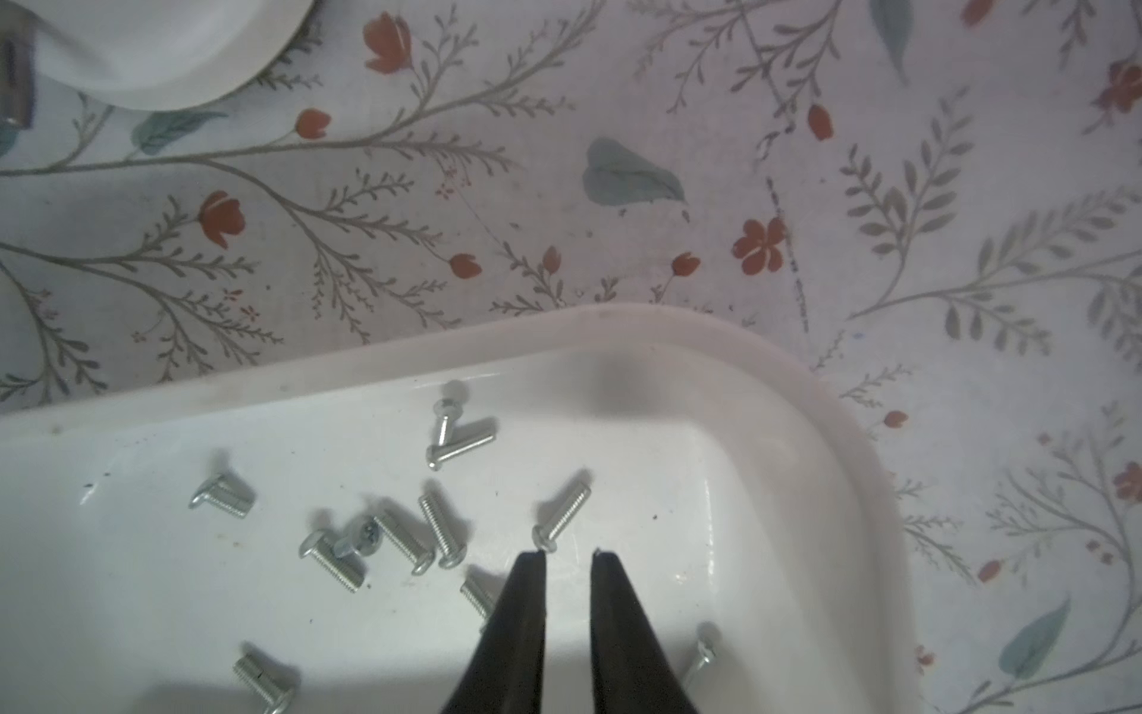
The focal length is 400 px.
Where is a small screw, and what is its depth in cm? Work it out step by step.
Location: (418, 554)
Edge pixels: (388, 510), (427, 569)
Size in the image = sqrt((427 - 388)^2 + (569 - 510)^2) = 71 px
Actual size ≈ 2.3 cm
Depth = focal length * actual size / size in the image = 400 * 2.3 / 71 = 13.0 cm
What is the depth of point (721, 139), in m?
0.121
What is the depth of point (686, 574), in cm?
13.7
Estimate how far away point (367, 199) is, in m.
0.126
